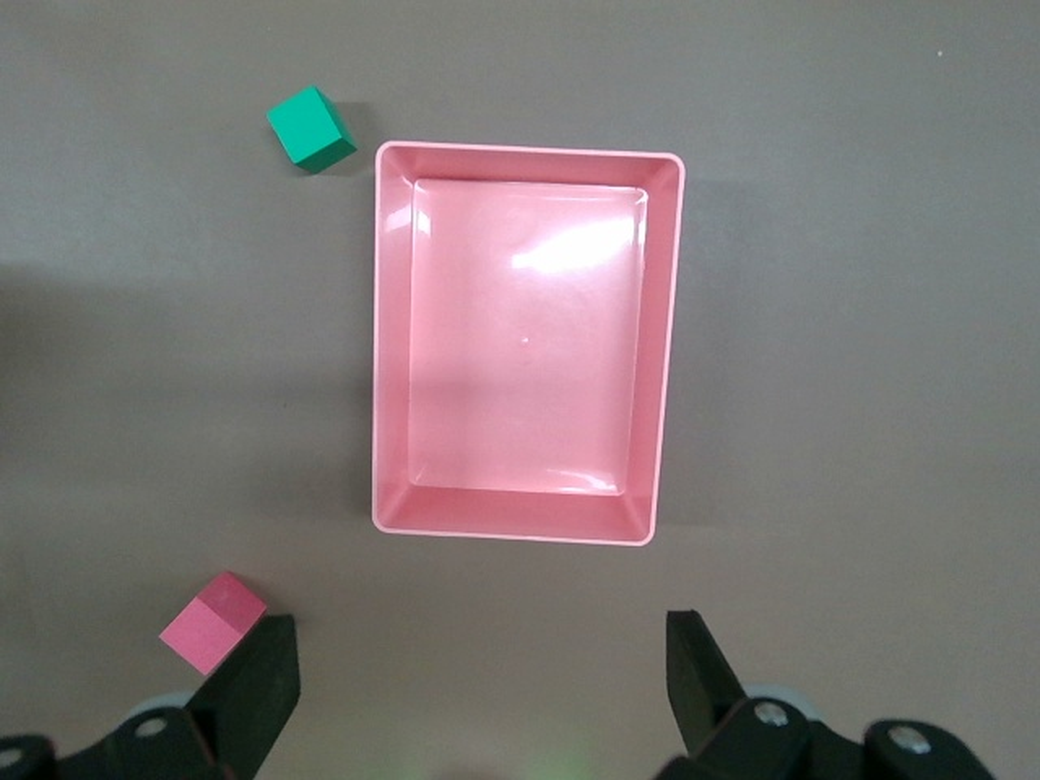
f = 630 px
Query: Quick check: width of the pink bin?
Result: 24 cm
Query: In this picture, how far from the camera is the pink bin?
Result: 54 cm
